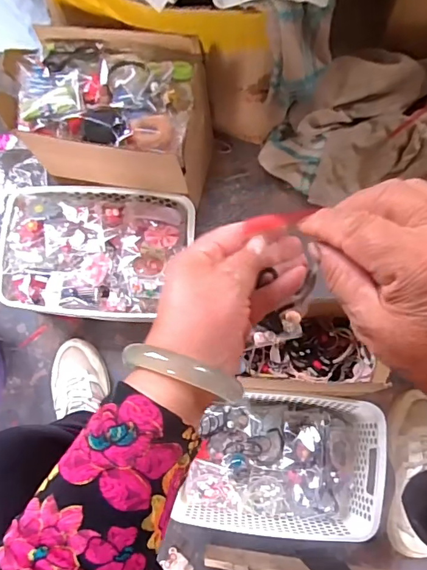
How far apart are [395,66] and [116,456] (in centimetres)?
77.3

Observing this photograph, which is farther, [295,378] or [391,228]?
[295,378]

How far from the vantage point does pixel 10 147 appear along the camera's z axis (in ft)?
2.872

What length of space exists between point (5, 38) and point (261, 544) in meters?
0.975

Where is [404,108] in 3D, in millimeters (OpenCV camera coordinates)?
(290, -255, 851)

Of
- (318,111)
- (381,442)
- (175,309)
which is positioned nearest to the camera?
(175,309)

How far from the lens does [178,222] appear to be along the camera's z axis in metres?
0.756

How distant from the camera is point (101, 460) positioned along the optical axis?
9.37 inches

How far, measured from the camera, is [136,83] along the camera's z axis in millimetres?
670

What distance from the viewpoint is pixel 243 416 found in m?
0.703

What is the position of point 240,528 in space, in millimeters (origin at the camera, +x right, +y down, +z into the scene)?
(41, 353, 630)

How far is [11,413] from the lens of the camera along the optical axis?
2.500 feet

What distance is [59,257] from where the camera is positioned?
73.3 centimetres

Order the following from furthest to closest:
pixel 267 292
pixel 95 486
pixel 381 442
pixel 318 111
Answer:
pixel 318 111
pixel 381 442
pixel 267 292
pixel 95 486

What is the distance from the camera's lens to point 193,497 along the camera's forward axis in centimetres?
66.7

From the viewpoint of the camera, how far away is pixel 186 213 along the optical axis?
0.765m

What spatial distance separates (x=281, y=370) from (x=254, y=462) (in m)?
0.144

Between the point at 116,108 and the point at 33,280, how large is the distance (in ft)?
0.875

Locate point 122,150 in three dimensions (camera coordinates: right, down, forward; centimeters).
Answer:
(-12.2, -16.4, 66.1)

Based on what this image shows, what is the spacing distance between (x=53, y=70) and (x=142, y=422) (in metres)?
0.579

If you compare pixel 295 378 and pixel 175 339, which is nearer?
pixel 175 339

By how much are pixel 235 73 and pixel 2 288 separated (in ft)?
1.468

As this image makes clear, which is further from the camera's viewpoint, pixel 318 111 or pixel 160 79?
pixel 318 111
